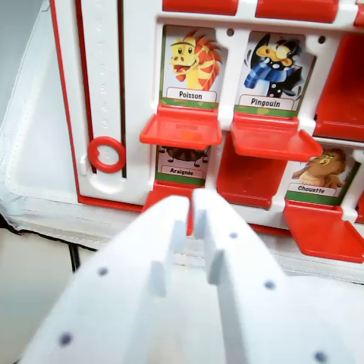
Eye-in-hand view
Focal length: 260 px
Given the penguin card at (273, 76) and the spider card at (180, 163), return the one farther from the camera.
The spider card lies farther out.
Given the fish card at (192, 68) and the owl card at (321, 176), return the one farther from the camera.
The owl card lies farther out.
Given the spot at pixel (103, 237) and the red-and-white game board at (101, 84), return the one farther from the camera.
The spot at pixel (103, 237) lies farther out.
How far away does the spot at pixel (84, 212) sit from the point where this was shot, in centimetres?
Estimated at 15.1 centimetres.
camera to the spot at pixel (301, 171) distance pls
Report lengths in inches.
I'd say 5.0 inches.
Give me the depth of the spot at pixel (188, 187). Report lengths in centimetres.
Estimated at 13.8 centimetres.
